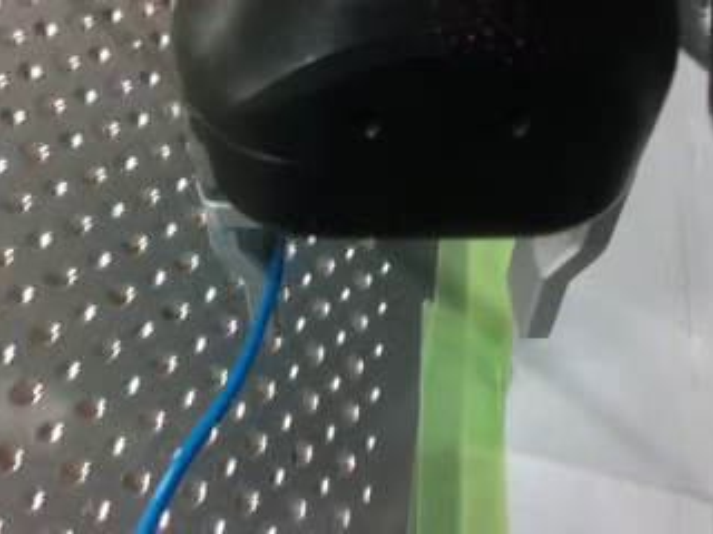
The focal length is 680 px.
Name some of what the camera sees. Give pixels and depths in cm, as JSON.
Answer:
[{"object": "perforated table", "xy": [5, 277], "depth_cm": 21.8}]

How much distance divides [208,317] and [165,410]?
3.9cm

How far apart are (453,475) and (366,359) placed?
0.214 feet

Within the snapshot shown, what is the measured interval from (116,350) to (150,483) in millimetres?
46

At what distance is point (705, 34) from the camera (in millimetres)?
630

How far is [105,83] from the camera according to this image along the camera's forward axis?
0.854 feet

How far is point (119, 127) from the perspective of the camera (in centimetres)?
25.7

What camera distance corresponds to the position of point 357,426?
275 mm

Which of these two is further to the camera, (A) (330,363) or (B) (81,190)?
(A) (330,363)

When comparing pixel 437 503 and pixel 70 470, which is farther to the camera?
pixel 437 503

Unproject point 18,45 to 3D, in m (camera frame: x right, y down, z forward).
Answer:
(-0.121, -0.079, 0.245)

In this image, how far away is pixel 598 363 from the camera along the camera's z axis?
38.1 cm

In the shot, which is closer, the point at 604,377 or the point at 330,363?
the point at 330,363

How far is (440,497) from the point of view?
11.38 inches

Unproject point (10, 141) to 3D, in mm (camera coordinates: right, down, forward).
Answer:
(-118, -43, 233)

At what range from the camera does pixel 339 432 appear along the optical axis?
270 millimetres

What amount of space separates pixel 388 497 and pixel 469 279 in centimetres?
11.9

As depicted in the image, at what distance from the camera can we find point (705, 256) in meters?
0.498
